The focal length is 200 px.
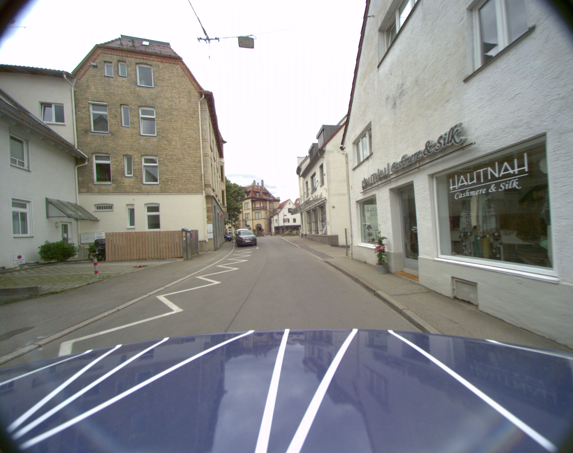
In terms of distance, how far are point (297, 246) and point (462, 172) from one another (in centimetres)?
1389

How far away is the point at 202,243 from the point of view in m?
14.6

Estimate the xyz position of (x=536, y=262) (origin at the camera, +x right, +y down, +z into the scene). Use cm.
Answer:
(367, 49, 296)

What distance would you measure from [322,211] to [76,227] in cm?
1704

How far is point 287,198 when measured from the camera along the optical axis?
197ft

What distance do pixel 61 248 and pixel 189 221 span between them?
631 cm

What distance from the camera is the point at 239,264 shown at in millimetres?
9955

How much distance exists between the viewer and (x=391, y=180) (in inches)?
203

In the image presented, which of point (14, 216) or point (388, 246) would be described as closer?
point (388, 246)

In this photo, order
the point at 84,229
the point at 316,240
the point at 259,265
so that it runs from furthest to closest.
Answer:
the point at 316,240
the point at 84,229
the point at 259,265

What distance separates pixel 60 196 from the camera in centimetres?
1157

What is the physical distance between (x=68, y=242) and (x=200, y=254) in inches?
295

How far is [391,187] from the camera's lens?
16.9 feet

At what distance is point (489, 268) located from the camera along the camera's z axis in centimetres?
476

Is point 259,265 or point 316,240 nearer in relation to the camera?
point 259,265

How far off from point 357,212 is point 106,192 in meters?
15.7

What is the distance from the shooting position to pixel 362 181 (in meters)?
6.88

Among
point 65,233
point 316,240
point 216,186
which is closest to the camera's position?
point 65,233

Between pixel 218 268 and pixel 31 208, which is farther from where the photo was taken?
pixel 31 208

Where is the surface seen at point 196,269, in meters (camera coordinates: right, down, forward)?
(-3.99, 1.79, 8.80)

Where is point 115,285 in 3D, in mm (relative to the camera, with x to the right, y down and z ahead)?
(-5483, 1809, 6417)

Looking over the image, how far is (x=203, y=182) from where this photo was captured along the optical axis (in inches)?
579

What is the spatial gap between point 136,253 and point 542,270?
14004 mm
